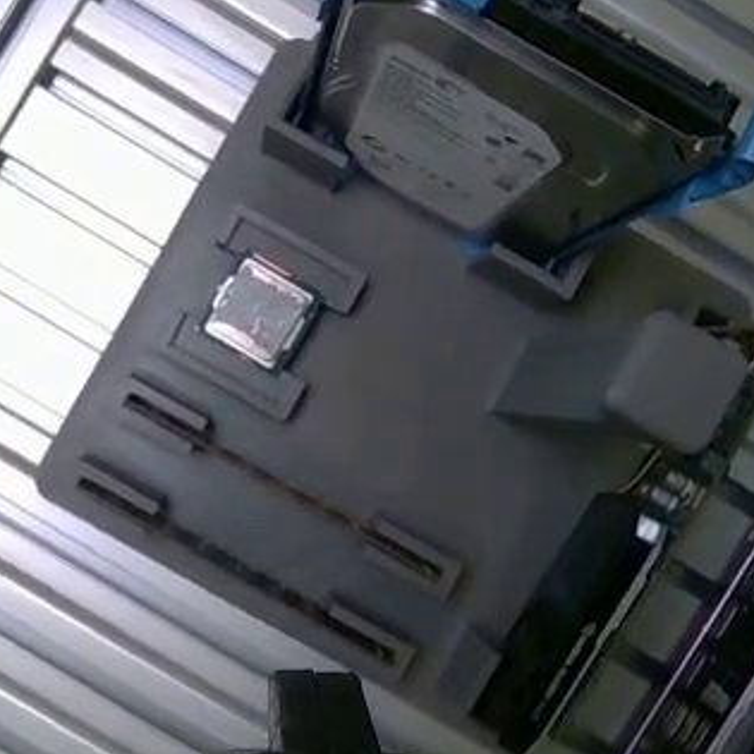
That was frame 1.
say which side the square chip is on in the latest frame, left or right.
left

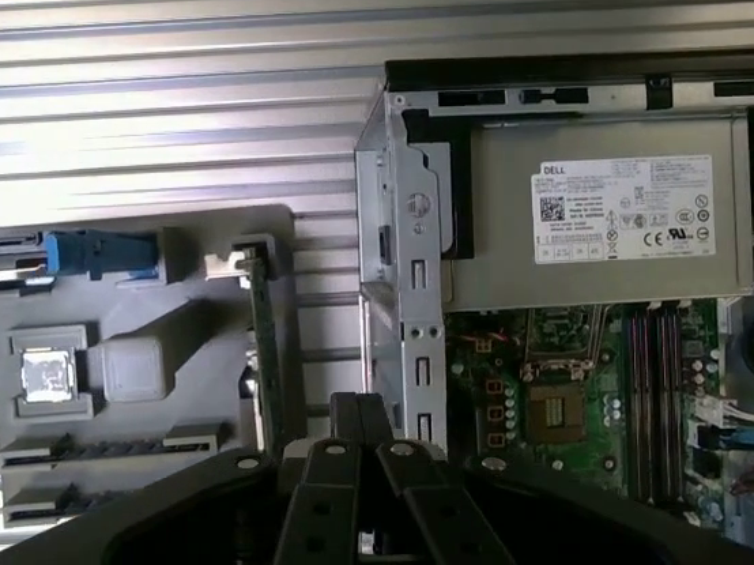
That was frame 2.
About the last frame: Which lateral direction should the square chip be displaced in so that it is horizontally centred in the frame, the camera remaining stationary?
left

